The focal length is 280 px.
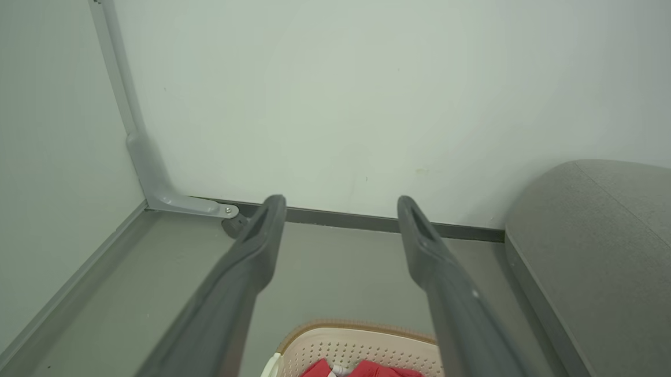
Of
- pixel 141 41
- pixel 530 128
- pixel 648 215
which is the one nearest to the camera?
pixel 648 215

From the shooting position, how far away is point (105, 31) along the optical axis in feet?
1.611

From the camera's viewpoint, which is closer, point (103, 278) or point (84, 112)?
point (84, 112)

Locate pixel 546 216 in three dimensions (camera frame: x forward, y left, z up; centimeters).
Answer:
(57.2, -44.6, -5.8)

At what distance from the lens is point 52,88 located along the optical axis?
411mm

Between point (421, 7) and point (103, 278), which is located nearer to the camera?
point (421, 7)

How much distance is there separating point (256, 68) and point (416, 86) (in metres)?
0.319

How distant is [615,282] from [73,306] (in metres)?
0.930

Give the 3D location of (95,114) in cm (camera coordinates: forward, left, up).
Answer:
(49.9, 43.5, 13.5)

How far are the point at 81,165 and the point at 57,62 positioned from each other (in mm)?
168

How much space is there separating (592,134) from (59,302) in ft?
3.604

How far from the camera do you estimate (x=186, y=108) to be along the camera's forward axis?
0.599m

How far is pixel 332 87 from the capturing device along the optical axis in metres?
0.566

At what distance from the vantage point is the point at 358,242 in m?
0.753

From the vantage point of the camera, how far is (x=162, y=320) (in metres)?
0.521

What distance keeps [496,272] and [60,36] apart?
101.4 centimetres

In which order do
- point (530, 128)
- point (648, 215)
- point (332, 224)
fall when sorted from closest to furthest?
point (648, 215) → point (530, 128) → point (332, 224)

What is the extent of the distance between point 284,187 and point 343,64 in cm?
32.4

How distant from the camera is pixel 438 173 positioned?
2.219ft

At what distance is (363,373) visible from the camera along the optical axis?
1.436 feet

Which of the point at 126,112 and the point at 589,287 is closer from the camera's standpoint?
the point at 589,287

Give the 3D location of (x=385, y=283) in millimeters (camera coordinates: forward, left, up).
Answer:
(660, -120, -226)

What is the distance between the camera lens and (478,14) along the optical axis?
482 millimetres
